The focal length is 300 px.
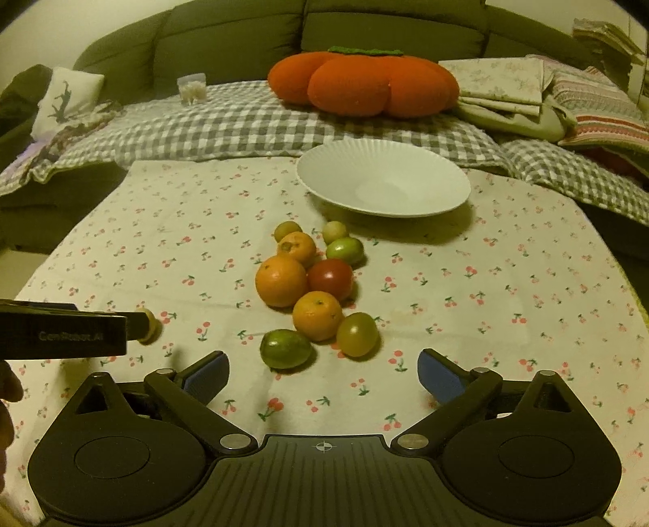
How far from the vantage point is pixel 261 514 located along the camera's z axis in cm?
3.8

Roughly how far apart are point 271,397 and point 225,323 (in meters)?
0.075

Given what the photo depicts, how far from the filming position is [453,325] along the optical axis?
0.724 feet

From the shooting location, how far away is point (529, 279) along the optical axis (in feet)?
0.845

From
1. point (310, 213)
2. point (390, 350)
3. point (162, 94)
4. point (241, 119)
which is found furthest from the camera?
point (162, 94)

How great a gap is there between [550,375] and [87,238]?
0.471 meters

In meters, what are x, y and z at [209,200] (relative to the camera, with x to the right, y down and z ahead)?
(-0.149, -0.104, 0.364)

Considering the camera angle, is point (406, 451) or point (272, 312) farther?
point (272, 312)

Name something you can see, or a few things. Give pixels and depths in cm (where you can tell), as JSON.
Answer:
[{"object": "big orange cushion", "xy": [365, 84], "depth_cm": 37.7}, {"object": "small clear box", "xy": [192, 89]}, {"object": "striped pink cloth", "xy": [604, 109]}, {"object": "grey-and-white checked blanket", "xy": [227, 121], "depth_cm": 44.8}, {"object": "white pillow", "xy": [68, 101]}, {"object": "dark olive sofa", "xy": [243, 36], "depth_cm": 71.9}]

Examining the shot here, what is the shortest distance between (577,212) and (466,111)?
32.0cm

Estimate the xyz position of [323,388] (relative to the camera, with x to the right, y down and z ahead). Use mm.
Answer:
(-1, 70, 188)

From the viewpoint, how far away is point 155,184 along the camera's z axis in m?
0.416

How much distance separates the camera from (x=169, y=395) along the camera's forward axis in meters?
0.072

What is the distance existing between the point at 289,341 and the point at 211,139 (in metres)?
0.407

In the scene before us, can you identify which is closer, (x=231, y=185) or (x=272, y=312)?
(x=272, y=312)

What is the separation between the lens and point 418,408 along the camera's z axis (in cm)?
17.5

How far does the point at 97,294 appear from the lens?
249 millimetres

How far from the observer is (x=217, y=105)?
0.496m
